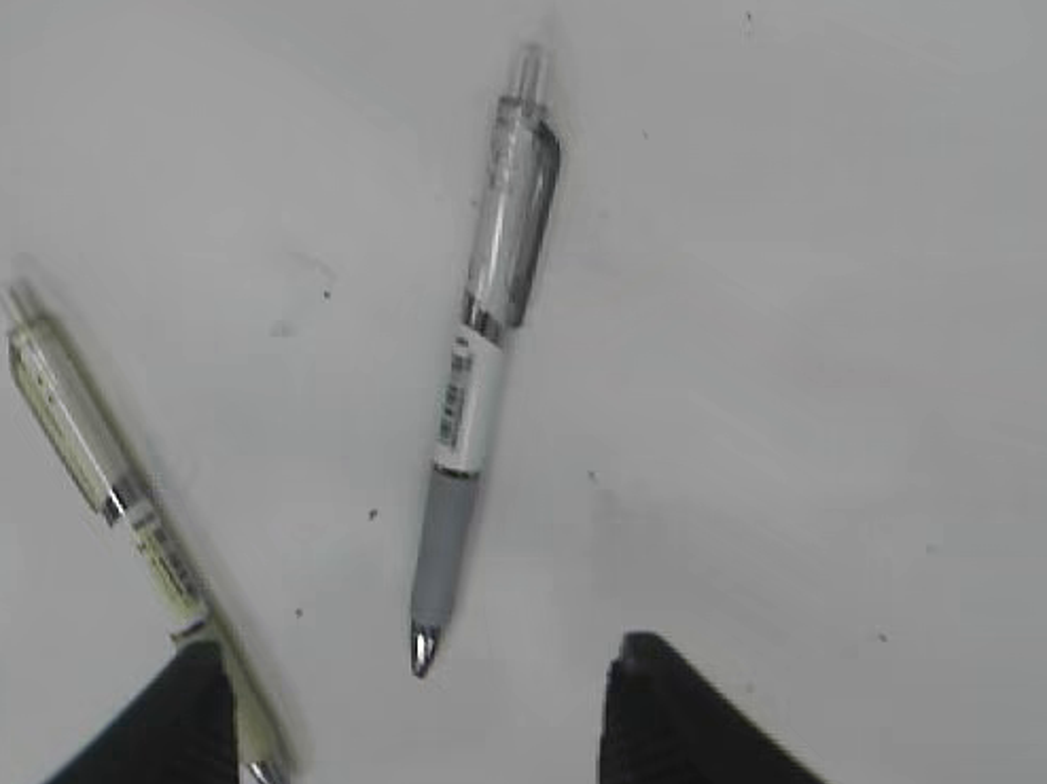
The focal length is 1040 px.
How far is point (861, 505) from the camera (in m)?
0.246
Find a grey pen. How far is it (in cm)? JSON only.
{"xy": [524, 162], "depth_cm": 22.7}
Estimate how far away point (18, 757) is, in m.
0.292
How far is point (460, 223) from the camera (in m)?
0.240
